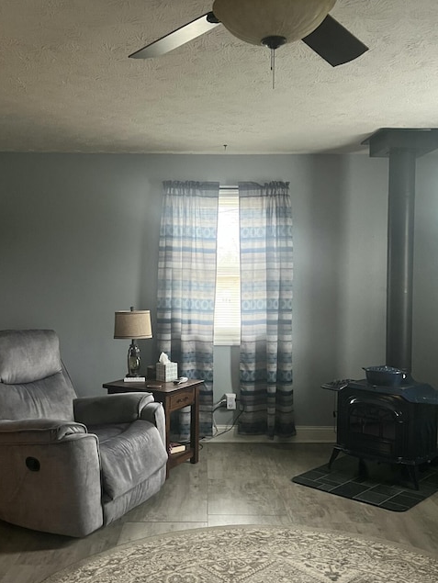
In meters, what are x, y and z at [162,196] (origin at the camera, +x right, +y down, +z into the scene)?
(-0.46, -0.78, 4.96)

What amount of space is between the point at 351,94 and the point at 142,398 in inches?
88.3

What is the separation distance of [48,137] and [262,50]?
2201mm

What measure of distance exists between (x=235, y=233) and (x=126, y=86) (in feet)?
6.53

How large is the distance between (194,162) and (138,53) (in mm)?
2858

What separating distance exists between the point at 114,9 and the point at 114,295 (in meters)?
2.90

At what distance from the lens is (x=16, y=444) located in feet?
10.3

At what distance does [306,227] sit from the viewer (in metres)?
5.06

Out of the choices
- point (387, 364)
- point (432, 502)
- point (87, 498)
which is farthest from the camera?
point (387, 364)

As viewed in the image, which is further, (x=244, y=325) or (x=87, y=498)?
(x=244, y=325)

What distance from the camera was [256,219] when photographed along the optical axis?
4941 mm

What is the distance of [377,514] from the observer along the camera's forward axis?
11.4 feet

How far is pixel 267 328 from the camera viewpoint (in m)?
4.94

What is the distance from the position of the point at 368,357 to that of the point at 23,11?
12.3 feet

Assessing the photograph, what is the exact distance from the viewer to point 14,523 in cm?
321

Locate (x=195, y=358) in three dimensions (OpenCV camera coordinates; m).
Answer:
(-0.20, 0.55, 4.94)

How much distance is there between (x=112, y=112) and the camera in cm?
378

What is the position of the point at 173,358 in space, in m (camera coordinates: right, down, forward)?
(-0.38, 0.55, 4.94)

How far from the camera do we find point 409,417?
397 cm

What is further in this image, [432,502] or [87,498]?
[432,502]

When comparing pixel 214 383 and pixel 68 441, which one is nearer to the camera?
pixel 68 441

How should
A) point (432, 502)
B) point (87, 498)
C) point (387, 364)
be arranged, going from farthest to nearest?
1. point (387, 364)
2. point (432, 502)
3. point (87, 498)

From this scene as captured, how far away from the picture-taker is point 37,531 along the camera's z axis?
125 inches
